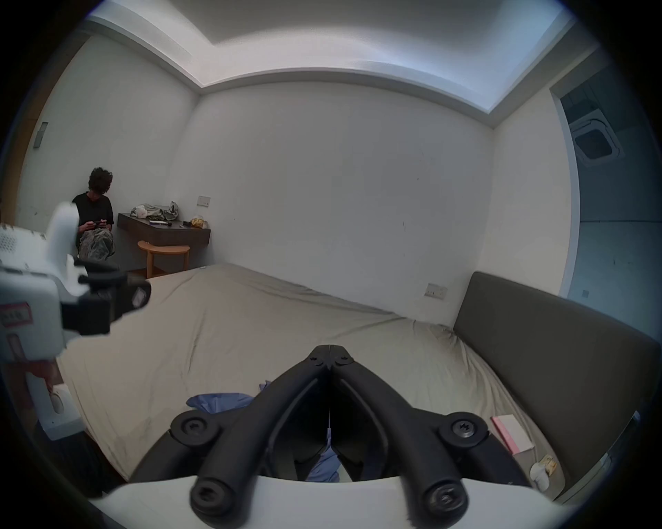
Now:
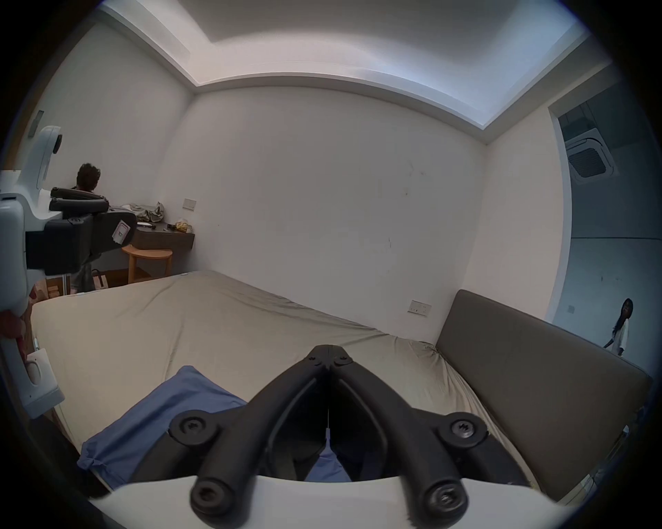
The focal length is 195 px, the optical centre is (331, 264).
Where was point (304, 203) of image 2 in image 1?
[318, 192]
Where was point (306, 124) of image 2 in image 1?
[313, 116]
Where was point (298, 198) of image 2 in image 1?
[311, 188]
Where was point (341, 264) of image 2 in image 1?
[357, 250]
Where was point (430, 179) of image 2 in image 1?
[439, 164]
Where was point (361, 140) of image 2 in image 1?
[369, 129]
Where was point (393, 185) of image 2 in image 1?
[404, 170]
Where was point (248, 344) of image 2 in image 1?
[270, 328]
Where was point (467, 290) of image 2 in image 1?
[481, 272]
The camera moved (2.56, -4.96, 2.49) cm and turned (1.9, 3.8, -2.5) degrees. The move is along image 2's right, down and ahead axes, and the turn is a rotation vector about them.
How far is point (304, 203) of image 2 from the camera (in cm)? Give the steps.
In image 1: (318, 192)
Lens distortion: small
Without the rotation = (318, 192) rotated by (-1.9, -3.8, 2.5) degrees = (308, 198)
Parallax in y = 198 - 203 = -5 px, too small to triangulate
Estimated depth ≈ 139.7 cm
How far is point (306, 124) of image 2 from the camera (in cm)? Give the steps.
In image 1: (313, 116)
Lens distortion: too large to triangulate
Estimated depth ≈ 134.5 cm
